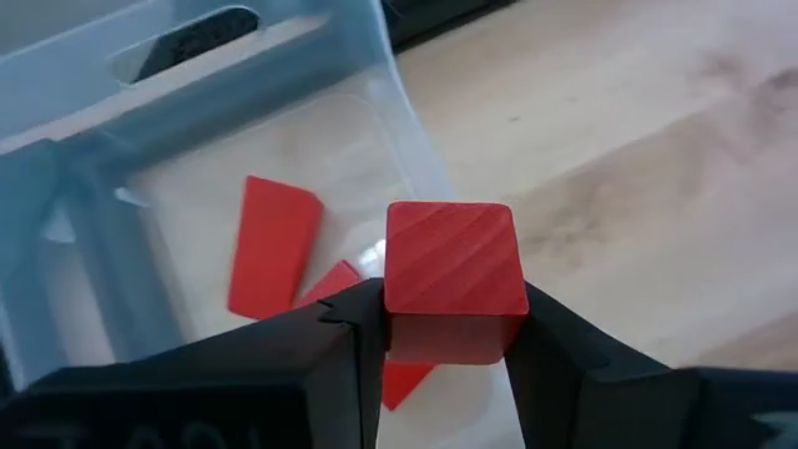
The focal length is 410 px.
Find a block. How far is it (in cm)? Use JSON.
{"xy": [455, 294], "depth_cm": 8.6}
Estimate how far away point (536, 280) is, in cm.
19.5
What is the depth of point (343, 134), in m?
0.210
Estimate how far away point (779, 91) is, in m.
0.207
